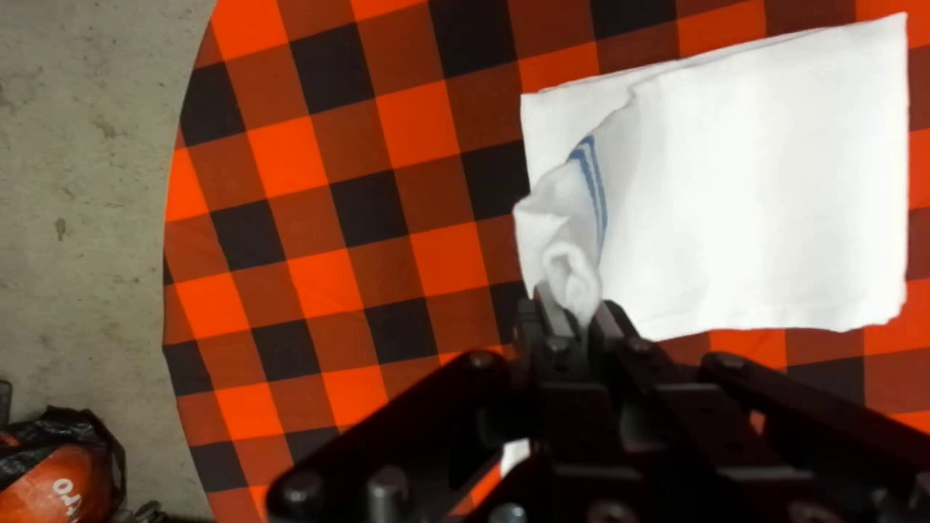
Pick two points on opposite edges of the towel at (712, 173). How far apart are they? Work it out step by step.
Real size ≈ 14.7 cm
Edge pixels: (706, 54), (721, 328)
Apparent size = sqrt((721 - 706)^2 + (328 - 54)^2) = 274 px
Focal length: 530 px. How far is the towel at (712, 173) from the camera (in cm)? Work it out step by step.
Depth = focal length * real size / apparent size = 530 * 14.7 / 274 = 28.4 cm
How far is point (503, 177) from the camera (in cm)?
30.5
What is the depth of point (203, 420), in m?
0.39
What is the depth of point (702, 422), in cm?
9.6
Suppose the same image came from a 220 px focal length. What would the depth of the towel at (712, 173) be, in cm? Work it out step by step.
Depth = focal length * real size / apparent size = 220 * 14.7 / 274 = 11.8 cm
